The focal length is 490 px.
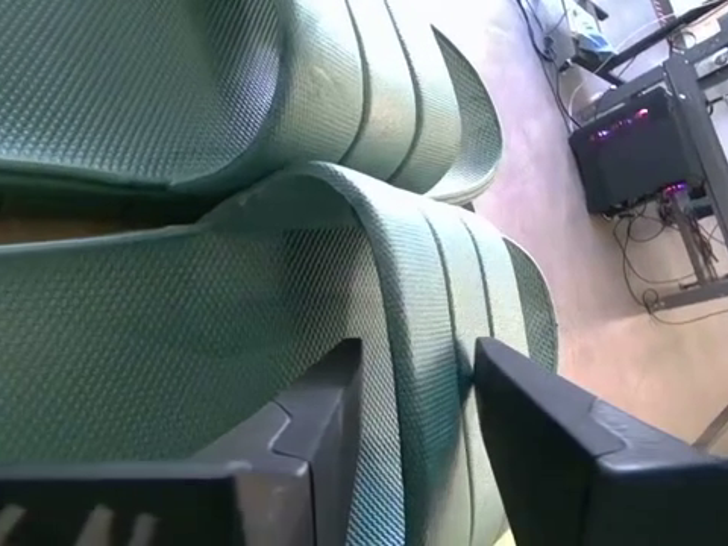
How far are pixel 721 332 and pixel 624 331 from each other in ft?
4.11

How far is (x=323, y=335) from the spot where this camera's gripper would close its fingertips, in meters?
0.03

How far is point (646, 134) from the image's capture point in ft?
8.13

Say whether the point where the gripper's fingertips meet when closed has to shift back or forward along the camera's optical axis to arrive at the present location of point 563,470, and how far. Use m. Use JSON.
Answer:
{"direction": "back", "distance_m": 0.043}

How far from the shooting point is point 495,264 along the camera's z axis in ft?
0.41

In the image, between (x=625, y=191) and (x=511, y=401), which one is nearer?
(x=511, y=401)

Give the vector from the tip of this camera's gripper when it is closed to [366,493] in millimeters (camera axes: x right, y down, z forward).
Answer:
(-13, 33, 6)

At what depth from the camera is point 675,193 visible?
2752 millimetres

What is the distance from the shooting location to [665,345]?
266.6 centimetres

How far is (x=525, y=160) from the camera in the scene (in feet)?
7.92

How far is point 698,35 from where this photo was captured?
265.6cm

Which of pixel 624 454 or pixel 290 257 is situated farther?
pixel 290 257

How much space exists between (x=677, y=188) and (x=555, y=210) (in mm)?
758

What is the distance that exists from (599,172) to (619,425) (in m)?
2.96

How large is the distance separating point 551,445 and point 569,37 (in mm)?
3342

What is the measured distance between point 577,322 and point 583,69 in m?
1.75

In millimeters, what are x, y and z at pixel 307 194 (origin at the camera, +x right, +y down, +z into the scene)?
(-13, -19, 118)

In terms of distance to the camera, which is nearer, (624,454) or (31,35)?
(624,454)

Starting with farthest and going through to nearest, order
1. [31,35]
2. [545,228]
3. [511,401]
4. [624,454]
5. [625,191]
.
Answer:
[625,191]
[545,228]
[31,35]
[511,401]
[624,454]

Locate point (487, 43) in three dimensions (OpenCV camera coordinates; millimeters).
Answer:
(639, -1186, 2524)

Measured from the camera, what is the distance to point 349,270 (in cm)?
13.7

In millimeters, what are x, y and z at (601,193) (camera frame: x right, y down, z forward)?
(1317, -441, 2692)

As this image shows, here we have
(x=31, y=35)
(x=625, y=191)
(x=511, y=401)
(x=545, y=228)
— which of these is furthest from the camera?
(x=625, y=191)

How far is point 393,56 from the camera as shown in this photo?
13.8 centimetres

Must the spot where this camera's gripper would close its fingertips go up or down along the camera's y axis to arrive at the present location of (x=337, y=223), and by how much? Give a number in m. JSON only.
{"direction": "up", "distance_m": 0.032}

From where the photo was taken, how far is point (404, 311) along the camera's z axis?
0.298ft

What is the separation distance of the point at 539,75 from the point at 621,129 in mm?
554
